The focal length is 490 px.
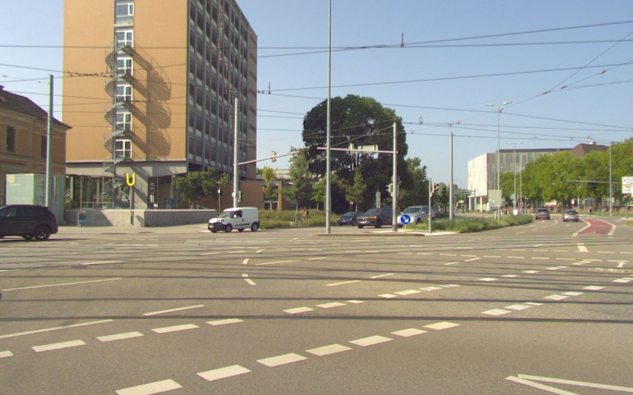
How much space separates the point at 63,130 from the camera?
5536 centimetres

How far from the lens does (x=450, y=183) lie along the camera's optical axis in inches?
1516

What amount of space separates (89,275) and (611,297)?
1106 centimetres

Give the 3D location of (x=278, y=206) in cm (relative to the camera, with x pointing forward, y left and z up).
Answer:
(6690, 530, -115)

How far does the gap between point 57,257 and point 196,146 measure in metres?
53.7

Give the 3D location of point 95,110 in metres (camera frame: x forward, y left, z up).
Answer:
(64.05, 29.88, 11.43)

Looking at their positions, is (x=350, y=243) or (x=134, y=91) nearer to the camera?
(x=350, y=243)

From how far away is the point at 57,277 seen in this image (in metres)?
11.2

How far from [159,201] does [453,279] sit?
2406 inches

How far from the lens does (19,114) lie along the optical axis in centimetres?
4639

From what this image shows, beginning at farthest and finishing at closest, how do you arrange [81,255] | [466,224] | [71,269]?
1. [466,224]
2. [81,255]
3. [71,269]

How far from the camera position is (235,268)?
1341 cm

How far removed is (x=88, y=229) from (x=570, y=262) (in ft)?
114

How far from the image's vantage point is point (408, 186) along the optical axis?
8040 cm

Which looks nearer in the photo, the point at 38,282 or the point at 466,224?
the point at 38,282

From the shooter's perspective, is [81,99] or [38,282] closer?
[38,282]

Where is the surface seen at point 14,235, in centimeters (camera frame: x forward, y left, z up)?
(2122, 1369, -171)

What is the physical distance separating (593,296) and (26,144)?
2062 inches

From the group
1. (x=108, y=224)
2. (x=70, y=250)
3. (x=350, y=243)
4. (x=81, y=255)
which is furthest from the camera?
(x=108, y=224)

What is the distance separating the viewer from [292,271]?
42.6 feet

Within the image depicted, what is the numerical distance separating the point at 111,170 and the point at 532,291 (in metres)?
62.5

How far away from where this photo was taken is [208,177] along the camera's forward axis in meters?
61.5

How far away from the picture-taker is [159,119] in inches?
2484
